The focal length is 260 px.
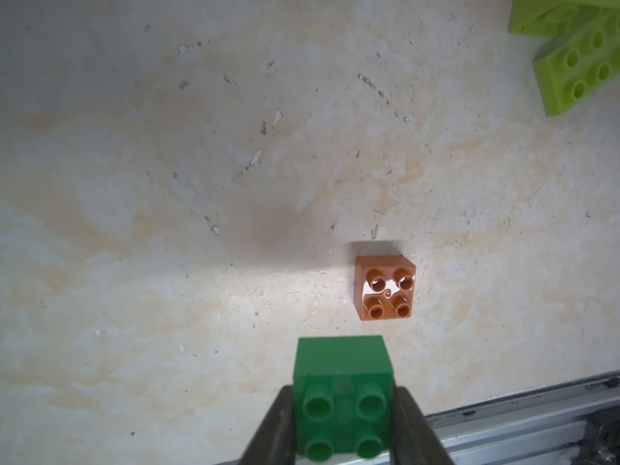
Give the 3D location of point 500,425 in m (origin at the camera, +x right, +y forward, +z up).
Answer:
(0.157, 0.192, -0.149)

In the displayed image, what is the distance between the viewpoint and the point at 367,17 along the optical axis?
128 millimetres

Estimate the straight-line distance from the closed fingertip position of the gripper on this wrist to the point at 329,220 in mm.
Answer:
84

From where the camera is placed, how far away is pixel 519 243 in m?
0.160

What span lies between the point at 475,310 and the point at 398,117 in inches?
5.21

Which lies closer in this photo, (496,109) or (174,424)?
(496,109)

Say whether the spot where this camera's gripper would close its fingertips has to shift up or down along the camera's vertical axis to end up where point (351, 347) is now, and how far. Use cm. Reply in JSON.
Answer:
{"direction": "up", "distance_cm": 1.8}

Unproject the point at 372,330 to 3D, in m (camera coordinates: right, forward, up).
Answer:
(0.042, 0.167, -0.061)

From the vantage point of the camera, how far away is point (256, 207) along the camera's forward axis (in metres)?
0.145

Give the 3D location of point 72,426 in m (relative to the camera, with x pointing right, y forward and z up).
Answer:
(-0.142, 0.167, -0.110)

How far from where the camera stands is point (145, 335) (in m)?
0.157

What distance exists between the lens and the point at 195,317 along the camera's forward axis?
0.515ft

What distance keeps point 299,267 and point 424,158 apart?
92 millimetres

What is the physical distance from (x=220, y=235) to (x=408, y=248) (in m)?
0.110

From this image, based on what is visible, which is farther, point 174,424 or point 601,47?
point 174,424

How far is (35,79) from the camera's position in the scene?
127 millimetres

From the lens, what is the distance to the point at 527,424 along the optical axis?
0.195 meters

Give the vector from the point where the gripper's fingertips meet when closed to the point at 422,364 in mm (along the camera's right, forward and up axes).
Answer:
(71, 85, -34)

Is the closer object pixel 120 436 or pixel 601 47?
pixel 601 47

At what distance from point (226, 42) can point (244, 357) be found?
0.159 metres

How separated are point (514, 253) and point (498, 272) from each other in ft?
0.053

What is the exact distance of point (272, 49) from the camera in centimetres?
12.9

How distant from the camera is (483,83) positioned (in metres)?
0.137

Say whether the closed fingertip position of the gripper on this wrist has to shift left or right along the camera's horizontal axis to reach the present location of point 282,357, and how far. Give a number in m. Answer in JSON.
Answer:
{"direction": "left", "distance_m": 0.027}

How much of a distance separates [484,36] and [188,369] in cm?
24.3
